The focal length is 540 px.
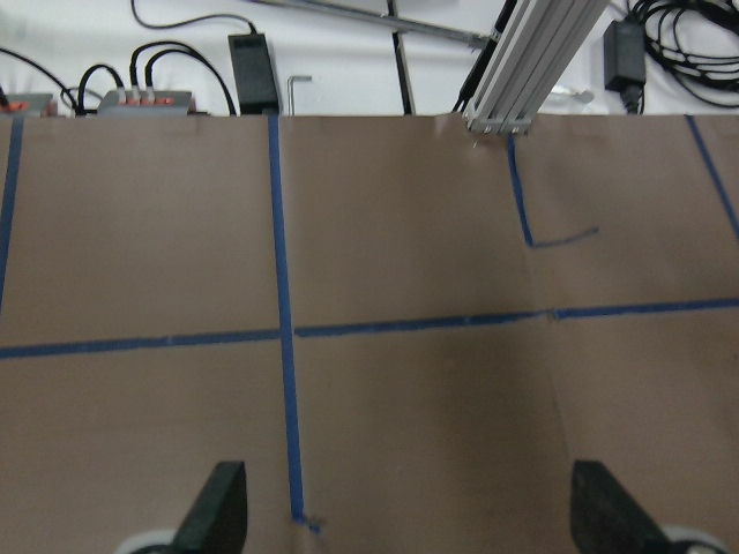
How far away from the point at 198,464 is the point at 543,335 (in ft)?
1.064

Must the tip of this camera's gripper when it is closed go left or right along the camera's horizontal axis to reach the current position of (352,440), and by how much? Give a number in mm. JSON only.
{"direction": "left", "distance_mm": 29}

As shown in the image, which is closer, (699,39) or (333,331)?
(333,331)

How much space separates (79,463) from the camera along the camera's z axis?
41.6cm

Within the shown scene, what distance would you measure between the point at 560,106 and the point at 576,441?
43.9 cm

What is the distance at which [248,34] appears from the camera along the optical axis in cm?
65.4

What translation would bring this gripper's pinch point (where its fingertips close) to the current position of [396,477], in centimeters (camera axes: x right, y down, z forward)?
(0.8, 10.7, 28.4)

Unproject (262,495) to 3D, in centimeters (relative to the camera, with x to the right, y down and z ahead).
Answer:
(-8.7, 17.2, 42.6)

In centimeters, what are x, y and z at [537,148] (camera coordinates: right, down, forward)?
(17.9, -14.2, 57.9)

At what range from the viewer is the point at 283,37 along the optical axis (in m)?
0.676

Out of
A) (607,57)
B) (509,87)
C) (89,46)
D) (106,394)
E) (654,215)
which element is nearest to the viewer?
(106,394)

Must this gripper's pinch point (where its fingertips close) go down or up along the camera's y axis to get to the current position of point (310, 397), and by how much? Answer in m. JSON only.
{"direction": "down", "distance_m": 0.043}

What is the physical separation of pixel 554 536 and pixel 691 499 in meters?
0.134

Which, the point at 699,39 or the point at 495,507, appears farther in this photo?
the point at 699,39

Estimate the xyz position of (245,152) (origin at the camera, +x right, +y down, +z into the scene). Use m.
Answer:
(-0.125, -0.124, 0.527)

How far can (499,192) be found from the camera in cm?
55.3

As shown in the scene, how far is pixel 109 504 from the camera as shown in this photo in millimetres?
409

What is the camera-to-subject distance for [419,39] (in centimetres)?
70.9

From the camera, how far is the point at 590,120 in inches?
23.77

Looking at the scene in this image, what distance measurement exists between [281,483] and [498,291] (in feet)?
0.855

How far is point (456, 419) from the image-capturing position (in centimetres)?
46.7

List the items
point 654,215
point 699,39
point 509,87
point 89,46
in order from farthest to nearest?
point 699,39, point 89,46, point 654,215, point 509,87

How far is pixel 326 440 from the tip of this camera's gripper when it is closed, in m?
0.301

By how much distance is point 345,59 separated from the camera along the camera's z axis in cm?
67.9

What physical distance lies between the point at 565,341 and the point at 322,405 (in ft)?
0.772

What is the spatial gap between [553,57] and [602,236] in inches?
7.39

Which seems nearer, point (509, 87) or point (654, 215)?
point (509, 87)
